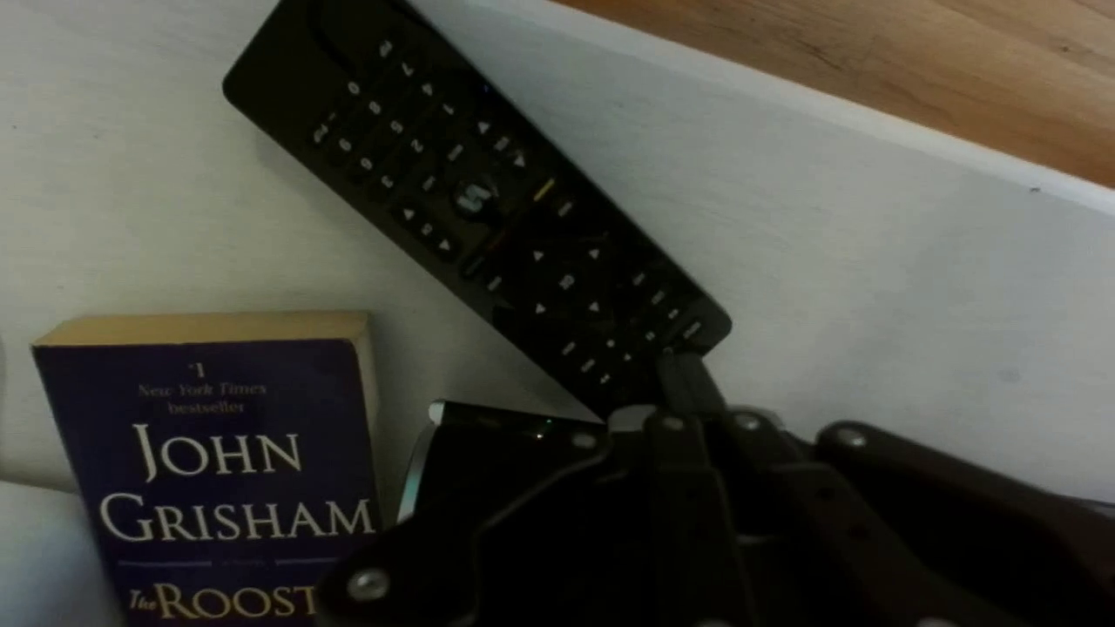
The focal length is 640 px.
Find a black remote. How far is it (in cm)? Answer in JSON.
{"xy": [350, 81], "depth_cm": 17.7}
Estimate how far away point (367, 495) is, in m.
0.222
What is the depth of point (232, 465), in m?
0.216
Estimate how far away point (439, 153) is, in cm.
18.4
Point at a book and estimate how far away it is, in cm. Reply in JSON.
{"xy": [214, 403], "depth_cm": 20.8}
